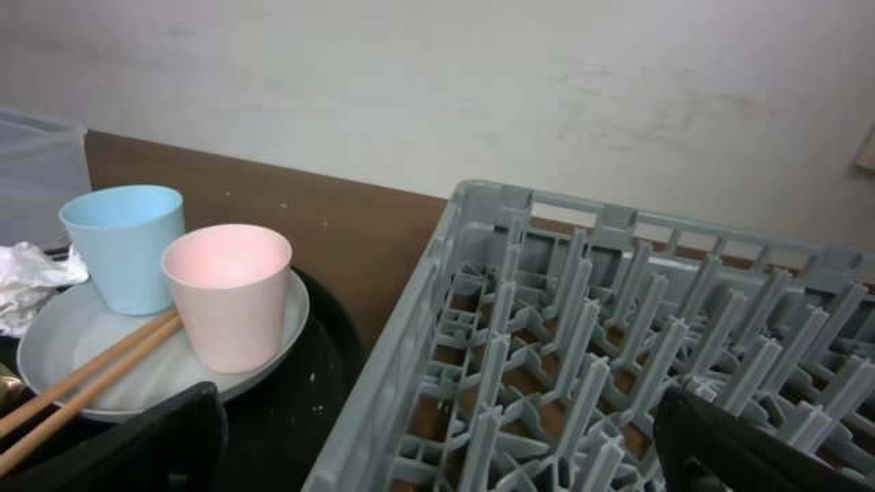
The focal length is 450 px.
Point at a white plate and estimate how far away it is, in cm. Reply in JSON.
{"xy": [74, 330], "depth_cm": 32.2}
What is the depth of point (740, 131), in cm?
51.5
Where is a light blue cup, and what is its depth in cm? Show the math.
Location: (138, 209)
Edge pixels: (119, 188), (128, 315)
Apparent span = √((128 − 119)² + (315 − 188)²) = 127 px
Physical span ≈ 10.0 cm
Distance from the camera = focal length × physical span ÷ apparent span = 450 × 10.0 ÷ 127 = 35.4 cm
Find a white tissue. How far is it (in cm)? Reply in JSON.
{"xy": [34, 275], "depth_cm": 32.1}
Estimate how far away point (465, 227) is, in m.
0.436
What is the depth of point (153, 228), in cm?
31.0
